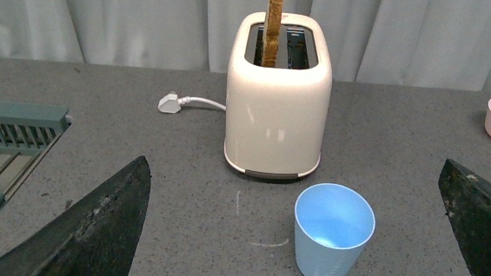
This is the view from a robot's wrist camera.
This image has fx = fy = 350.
Give your best guess for how wide the toaster is.
A) 2.8 centimeters
B) 5.8 centimeters
C) 1.3 centimeters
D) 12.3 centimeters
D) 12.3 centimeters

Calculate the distance from the slatted green rack located at (x=20, y=131) to the toaster located at (x=276, y=106).
A) 12.1 centimeters
B) 23.8 centimeters
C) 46.8 centimeters
C) 46.8 centimeters

